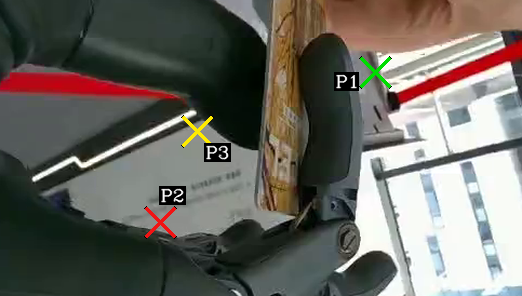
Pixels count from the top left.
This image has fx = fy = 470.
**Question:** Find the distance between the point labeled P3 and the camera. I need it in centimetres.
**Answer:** The distance from the camera to the point labeled P3 comes out to 417 cm.

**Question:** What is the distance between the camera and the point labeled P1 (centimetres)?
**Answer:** From the viewpoint of this photo, the point labeled P1 is 152 cm away.

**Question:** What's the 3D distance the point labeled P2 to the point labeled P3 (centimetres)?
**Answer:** Going straight from the point labeled P2 to the point labeled P3 covers 96 cm.

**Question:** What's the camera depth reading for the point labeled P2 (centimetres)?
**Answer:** The depth of the point labeled P2 is 447 cm.

